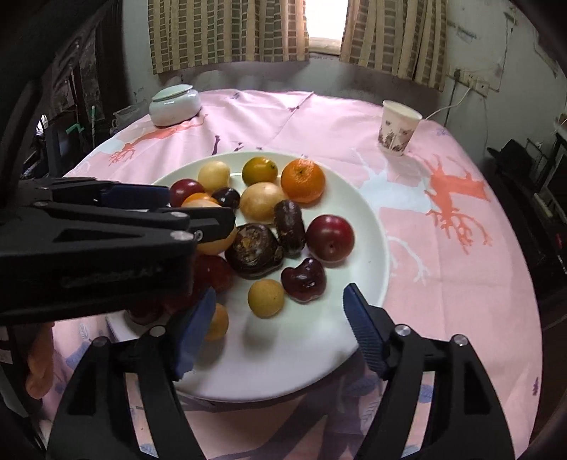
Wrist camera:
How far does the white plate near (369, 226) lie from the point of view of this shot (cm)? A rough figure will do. 18 centimetres
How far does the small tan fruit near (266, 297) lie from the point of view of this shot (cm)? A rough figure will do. 15 centimetres
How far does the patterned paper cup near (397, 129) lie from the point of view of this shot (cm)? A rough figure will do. 29 centimetres
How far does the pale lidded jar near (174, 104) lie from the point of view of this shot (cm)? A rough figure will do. 40 centimetres
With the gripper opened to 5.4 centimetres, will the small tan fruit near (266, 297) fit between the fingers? yes
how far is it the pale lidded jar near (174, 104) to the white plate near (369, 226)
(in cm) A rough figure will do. 49 centimetres
